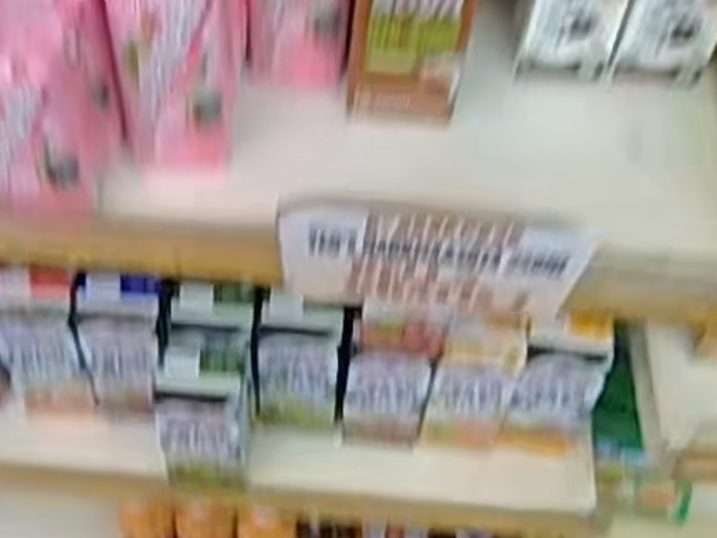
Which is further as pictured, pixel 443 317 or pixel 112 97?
pixel 443 317

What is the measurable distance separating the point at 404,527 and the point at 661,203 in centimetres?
39.2

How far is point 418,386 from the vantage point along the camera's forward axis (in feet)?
2.152

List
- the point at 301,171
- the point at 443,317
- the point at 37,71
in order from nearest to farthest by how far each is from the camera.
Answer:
the point at 37,71 < the point at 301,171 < the point at 443,317

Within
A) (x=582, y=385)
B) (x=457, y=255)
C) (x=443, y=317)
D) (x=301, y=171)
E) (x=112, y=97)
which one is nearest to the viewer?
(x=457, y=255)

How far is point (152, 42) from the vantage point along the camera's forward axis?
0.413m

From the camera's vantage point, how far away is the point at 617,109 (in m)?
0.538

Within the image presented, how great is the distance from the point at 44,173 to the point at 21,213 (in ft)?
0.130

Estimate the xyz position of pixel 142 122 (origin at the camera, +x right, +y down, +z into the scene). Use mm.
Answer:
(-100, -68, 456)

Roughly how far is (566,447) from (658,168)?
0.263 meters

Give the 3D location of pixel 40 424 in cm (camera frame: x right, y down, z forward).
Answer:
(-23.4, 11.4, 72.4)

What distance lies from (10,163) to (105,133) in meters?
0.067

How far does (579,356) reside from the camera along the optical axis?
635 mm

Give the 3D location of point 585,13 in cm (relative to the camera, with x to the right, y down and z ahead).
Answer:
(11.5, -13.0, 50.9)

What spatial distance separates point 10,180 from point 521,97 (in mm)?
269

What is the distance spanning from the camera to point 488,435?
2.314ft

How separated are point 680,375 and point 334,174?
10.96 inches

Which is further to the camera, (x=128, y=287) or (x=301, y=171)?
(x=128, y=287)

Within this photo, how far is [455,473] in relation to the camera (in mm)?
740

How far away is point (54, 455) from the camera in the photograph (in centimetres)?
74.3

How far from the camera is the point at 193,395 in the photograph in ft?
1.985

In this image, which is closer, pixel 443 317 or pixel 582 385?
pixel 443 317

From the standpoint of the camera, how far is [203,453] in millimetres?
650
